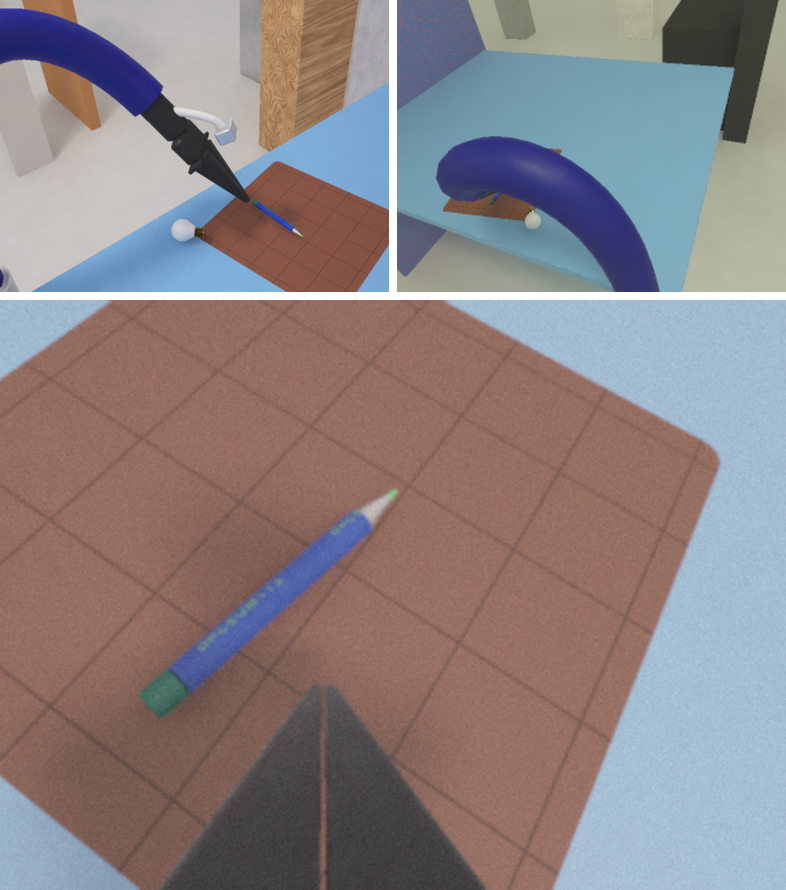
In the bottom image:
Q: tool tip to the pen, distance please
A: around 6 centimeters
